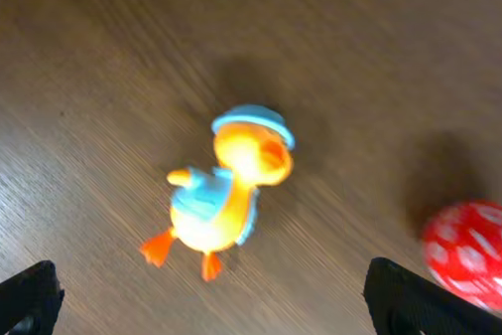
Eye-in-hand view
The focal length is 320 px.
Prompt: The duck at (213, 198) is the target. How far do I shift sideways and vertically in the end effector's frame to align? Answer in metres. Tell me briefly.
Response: It's 0.001 m to the left and 0.037 m down.

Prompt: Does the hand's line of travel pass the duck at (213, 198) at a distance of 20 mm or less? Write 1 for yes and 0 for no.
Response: 0

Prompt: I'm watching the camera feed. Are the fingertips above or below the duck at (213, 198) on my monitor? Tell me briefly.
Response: In the image, the fingertips are below the duck at (213, 198).

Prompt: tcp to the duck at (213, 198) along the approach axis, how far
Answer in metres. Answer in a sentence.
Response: Counting only the direction the gripper points, the duck at (213, 198) is ahead of the jaw tips by 0.102 m.

